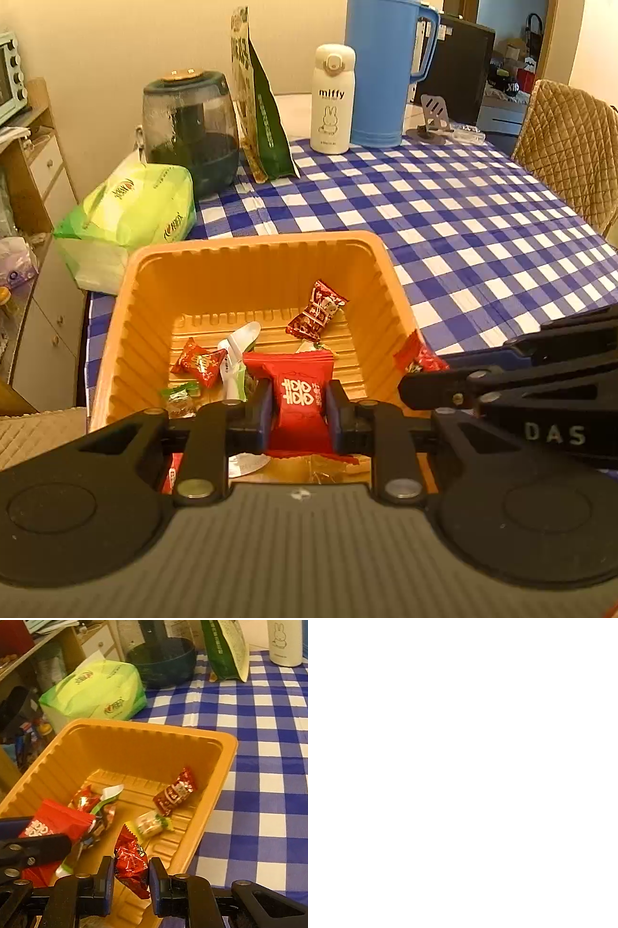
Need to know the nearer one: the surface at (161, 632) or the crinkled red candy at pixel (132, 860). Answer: Between the crinkled red candy at pixel (132, 860) and the surface at (161, 632), the nearer to the camera turns out to be the crinkled red candy at pixel (132, 860).
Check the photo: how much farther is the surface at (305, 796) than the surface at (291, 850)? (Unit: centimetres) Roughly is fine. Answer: The difference in camera distance, the surface at (305, 796) minus the surface at (291, 850), is 4 cm.
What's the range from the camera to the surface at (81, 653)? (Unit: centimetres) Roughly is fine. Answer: The camera's distance to the surface at (81, 653) comes out to 107 cm.
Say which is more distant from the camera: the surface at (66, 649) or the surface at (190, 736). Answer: Between the surface at (190, 736) and the surface at (66, 649), the one that lies farther from the camera is the surface at (66, 649).
